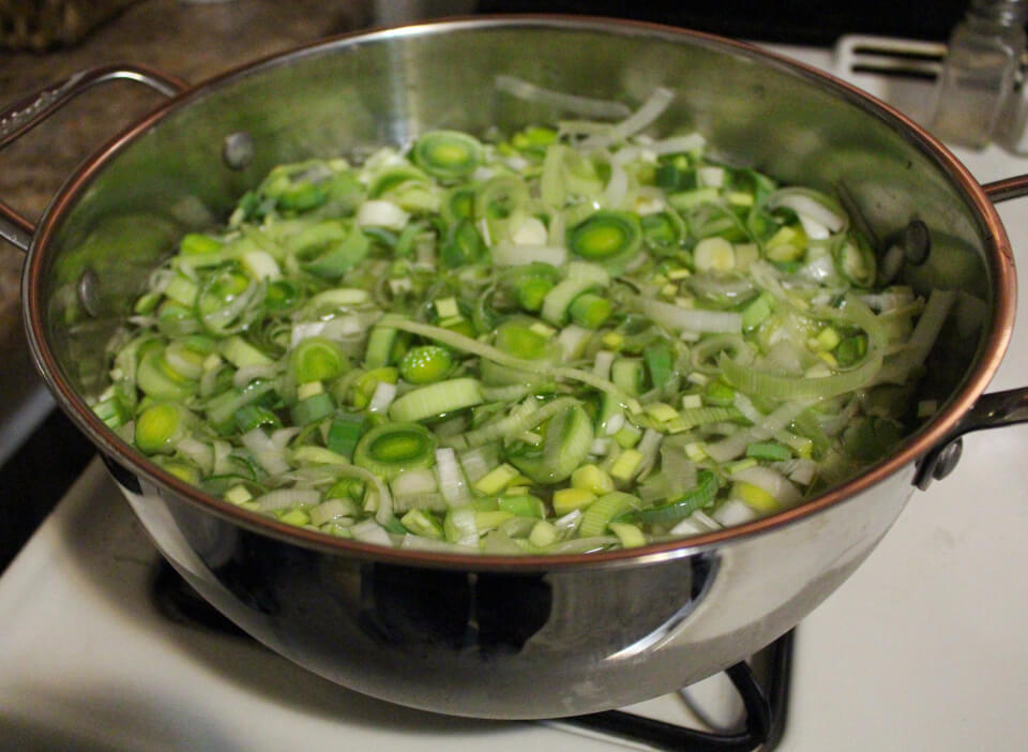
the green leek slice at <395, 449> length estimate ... 1.0 in
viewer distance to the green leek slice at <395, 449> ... 17.6 in
